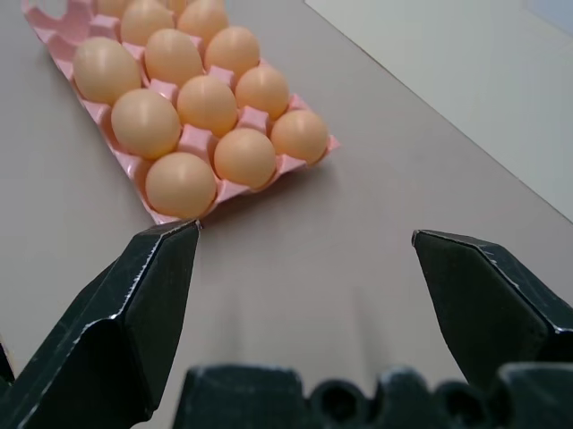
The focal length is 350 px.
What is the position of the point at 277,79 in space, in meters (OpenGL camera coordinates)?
(-0.003, 0.097, -0.254)

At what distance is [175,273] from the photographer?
8.1cm

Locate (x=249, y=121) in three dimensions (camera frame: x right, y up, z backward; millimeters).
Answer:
(-22, 62, -240)

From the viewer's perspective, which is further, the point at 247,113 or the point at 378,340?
the point at 247,113

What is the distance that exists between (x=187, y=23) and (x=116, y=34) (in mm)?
55

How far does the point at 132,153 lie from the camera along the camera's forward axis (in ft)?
0.682

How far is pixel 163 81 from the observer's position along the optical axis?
0.802 feet

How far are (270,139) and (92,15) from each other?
0.188 meters

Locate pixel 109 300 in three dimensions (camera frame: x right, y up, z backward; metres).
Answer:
(-0.029, -0.015, -0.059)

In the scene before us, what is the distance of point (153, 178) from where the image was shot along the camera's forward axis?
0.195 metres

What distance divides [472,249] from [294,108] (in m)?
0.207

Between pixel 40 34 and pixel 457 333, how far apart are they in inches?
12.57

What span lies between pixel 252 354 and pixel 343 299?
0.061 m

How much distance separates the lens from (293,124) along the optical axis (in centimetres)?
23.3

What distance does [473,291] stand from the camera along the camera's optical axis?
2.95 inches

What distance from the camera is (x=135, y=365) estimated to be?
0.061m

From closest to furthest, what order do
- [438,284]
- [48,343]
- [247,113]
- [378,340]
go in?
[48,343] → [438,284] → [378,340] → [247,113]

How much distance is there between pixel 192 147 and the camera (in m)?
0.218

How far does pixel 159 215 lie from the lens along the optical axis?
0.195 m

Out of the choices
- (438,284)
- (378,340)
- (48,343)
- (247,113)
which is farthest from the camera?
(247,113)

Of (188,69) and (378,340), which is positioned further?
(188,69)

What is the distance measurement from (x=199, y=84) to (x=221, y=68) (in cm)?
4.7
